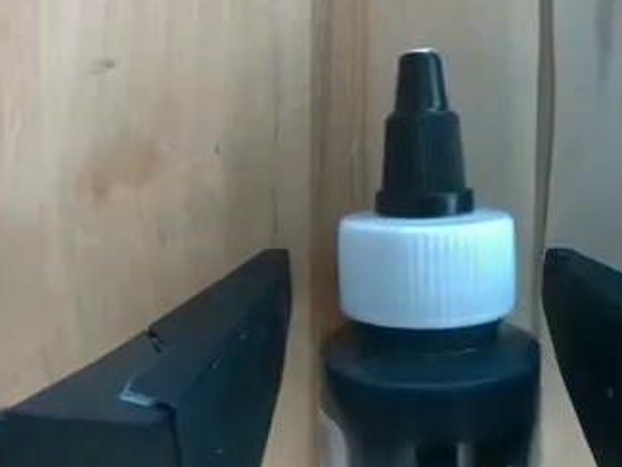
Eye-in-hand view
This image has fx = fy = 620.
In 3D, how far are the fingertips from the bottle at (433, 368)? I need it in inches. Just the number.
0.9
